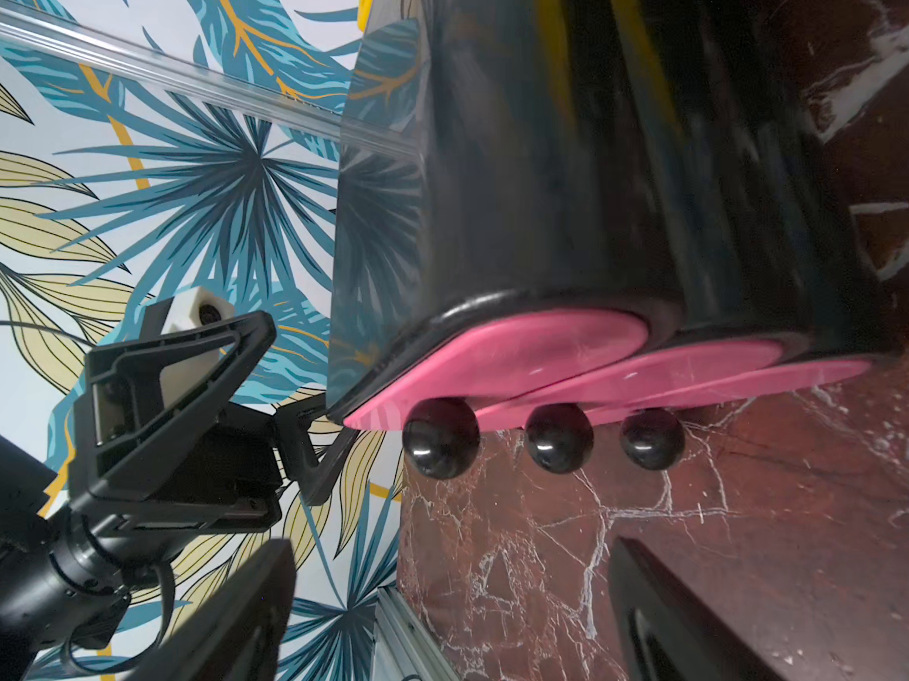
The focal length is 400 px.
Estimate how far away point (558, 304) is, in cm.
8.1
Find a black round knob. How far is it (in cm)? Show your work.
Location: (440, 428)
Endpoints: (402, 438), (479, 438)
Size in the image = 479 - 402 = 77 px
Actual size ≈ 2.8 cm
Distance from the camera = focal length · actual size / size in the image = 400 · 2.8 / 77 = 14.5 cm
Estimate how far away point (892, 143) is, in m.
0.159
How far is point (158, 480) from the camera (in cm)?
16.0
